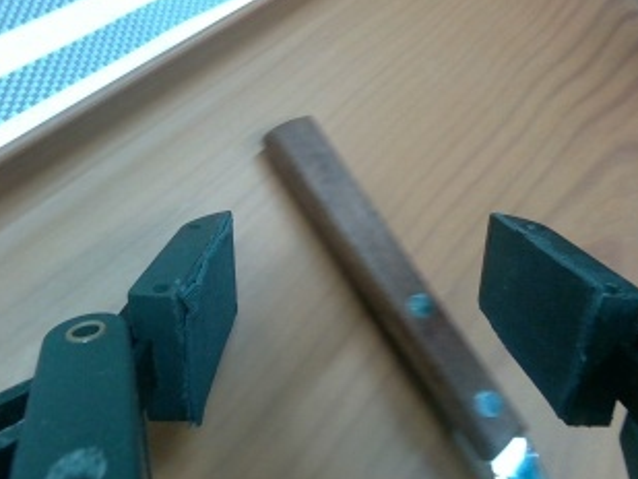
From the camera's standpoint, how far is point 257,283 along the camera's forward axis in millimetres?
115

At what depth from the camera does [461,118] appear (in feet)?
0.533

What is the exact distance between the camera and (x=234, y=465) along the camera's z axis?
0.098 metres

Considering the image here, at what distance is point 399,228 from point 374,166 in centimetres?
2.1

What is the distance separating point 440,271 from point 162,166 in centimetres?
8.5

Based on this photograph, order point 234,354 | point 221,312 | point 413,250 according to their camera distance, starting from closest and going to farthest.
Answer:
point 221,312, point 234,354, point 413,250

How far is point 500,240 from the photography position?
0.310 feet

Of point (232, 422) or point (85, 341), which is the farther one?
point (232, 422)

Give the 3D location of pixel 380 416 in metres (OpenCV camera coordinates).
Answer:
(0.016, 0.045, 0.113)

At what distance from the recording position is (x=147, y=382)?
0.066 metres

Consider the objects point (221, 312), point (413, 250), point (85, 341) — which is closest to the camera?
point (85, 341)

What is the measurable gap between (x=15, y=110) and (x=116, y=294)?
0.189ft

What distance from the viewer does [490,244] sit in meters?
0.099

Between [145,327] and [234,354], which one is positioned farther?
[234,354]

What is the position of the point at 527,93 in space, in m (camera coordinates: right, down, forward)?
(0.084, -0.059, 0.180)

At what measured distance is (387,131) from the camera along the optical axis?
0.486ft

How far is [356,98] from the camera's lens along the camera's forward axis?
0.488ft

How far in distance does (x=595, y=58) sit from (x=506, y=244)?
168mm

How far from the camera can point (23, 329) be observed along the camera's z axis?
9.4cm

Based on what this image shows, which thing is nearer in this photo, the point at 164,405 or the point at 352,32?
the point at 164,405

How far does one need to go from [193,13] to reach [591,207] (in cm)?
15.8

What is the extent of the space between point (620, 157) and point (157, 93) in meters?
0.181

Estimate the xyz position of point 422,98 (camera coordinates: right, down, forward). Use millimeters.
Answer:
(37, -50, 159)
